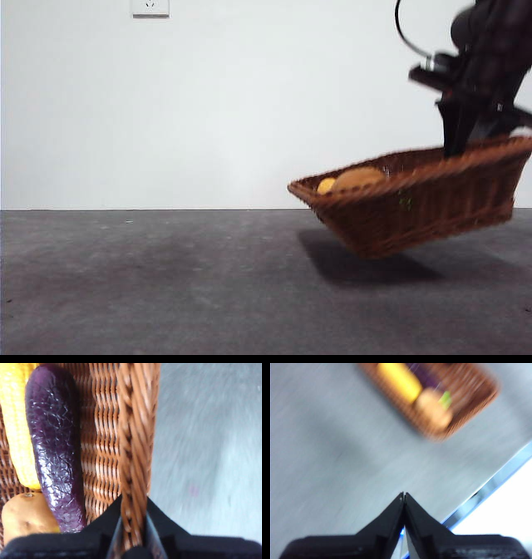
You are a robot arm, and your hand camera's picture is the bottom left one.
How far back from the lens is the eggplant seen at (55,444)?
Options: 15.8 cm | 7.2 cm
15.8 cm
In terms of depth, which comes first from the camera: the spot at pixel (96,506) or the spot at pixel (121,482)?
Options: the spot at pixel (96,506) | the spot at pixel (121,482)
the spot at pixel (121,482)
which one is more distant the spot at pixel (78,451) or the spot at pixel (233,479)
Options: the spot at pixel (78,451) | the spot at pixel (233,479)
the spot at pixel (233,479)
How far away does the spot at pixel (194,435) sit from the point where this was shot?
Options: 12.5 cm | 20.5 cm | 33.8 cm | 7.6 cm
20.5 cm
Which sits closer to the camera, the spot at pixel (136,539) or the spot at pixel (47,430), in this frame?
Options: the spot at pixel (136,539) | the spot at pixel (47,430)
the spot at pixel (136,539)
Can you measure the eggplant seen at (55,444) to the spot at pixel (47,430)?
1.2 cm
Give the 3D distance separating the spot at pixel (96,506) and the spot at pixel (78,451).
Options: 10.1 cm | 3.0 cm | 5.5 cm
5.5 cm
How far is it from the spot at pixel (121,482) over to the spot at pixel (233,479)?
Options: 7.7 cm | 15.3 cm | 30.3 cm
15.3 cm
